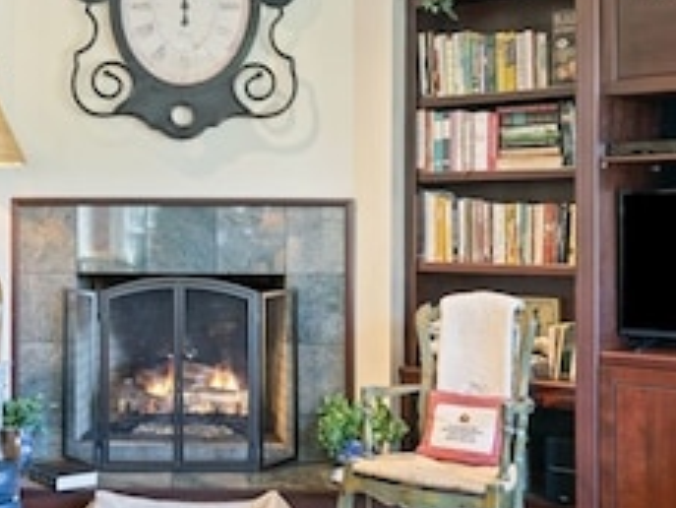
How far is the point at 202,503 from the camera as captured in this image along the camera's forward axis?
425 cm

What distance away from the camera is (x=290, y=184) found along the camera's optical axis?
4.89m

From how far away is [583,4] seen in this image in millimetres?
4282

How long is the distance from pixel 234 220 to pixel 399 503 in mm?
1428

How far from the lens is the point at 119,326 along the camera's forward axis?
4.81 meters

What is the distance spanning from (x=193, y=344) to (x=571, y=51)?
1.88m

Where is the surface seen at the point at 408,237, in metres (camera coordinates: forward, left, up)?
(4.90, -0.28, 0.07)

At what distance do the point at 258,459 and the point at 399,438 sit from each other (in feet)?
1.88

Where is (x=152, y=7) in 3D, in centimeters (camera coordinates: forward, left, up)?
(484, 80, 105)

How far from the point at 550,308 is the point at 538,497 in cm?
73

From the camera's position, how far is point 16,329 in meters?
4.74

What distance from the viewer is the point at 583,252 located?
4288 mm

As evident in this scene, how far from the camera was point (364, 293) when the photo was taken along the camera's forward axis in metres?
4.89

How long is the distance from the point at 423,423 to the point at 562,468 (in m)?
0.56

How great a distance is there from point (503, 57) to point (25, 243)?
210 centimetres

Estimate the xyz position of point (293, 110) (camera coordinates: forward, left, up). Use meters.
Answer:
(4.89, 0.20, 0.61)

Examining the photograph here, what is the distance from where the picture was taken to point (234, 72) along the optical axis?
15.9ft

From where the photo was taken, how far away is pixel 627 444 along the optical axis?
4217mm
